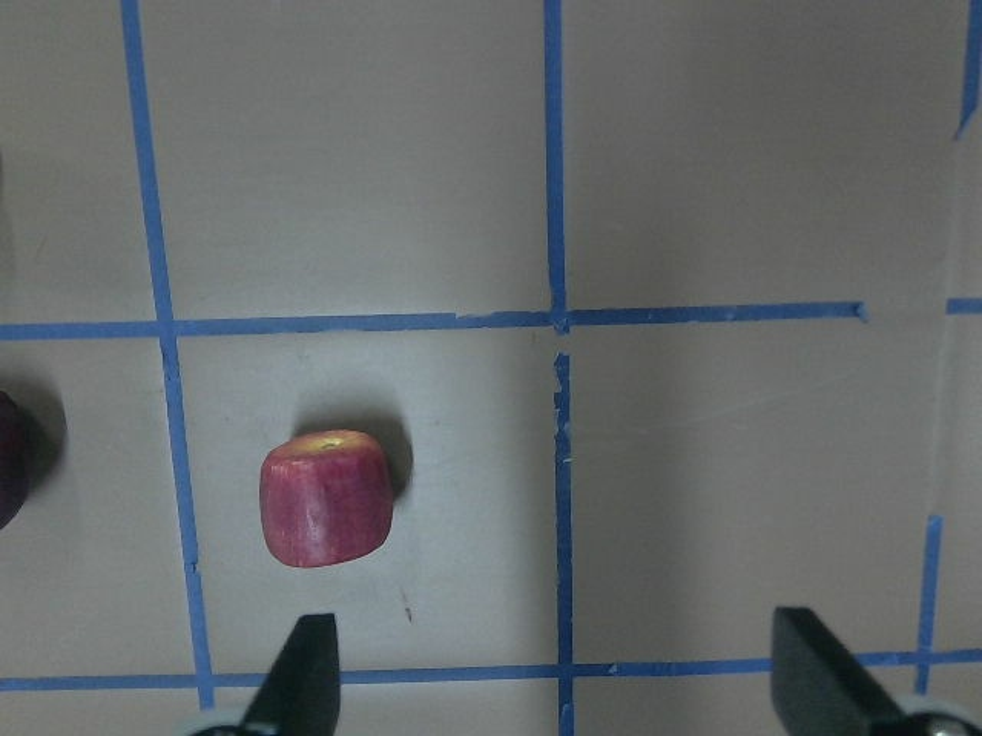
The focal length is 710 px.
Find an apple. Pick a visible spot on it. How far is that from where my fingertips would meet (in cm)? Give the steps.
Where the fingertips would meet: at (550, 625), depth: about 16.0 cm
Apple: at (326, 486), depth: about 38.3 cm
Ahead = object depth - fingertip depth = 38.3 - 16.0 = 22.3 cm
Right of the fingertips: about -10.3 cm
Down from the fingertips: about 0.5 cm
Total distance = sqrt(ahead^2 + right^2 + down^2) = sqrt(22.3^2 + (-10.3)^2 + 0.5^2) = 24.6 cm
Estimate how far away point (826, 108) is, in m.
0.410
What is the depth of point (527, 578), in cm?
46.5
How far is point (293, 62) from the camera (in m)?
0.403
